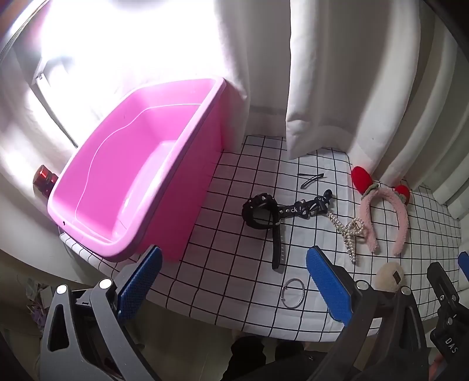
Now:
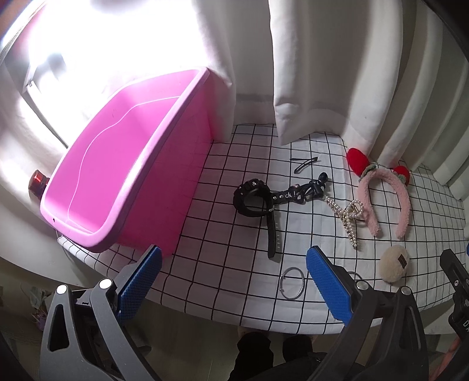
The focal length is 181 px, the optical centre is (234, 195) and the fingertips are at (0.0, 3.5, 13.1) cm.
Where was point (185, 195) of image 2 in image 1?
[195, 204]
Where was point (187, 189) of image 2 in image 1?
[197, 198]
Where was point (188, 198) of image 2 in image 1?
[197, 206]
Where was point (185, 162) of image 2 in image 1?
[197, 171]
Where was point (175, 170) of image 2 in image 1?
[189, 181]
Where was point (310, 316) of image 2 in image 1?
[308, 324]
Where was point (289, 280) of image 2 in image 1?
[290, 290]
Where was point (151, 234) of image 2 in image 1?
[161, 241]
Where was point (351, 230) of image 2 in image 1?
[351, 246]
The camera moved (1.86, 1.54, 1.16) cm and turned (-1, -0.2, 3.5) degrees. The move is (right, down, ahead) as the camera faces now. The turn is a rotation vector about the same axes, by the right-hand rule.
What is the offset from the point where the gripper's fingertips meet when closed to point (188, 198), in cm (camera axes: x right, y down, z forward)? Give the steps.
Same point in image 1: (197, 206)
Lens distortion: too large to triangulate
Depth by eye ≈ 33.3 cm
Right of the camera ≈ -8.8 cm
Down from the camera ≈ 0.5 cm
From the fingertips = (right, down, depth) - fingertips = (-8.8, 0.5, 33.3) - (0.0, 3.5, 13.1) = (-8.8, -3.0, 20.2) cm
If I closed now, would that point be between the fingertips? no
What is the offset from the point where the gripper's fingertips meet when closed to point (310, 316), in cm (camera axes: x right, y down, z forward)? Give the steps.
Same point in image 1: (308, 324)
Lens distortion: too large to triangulate
Depth by eye ≈ 22.4 cm
Right of the camera ≈ 12.2 cm
Down from the camera ≈ 19.4 cm
From the fingertips = (right, down, depth) - fingertips = (12.2, 19.4, 22.4) - (0.0, 3.5, 13.1) = (12.2, 15.9, 9.3) cm
If I closed now, would that point be between the fingertips? no
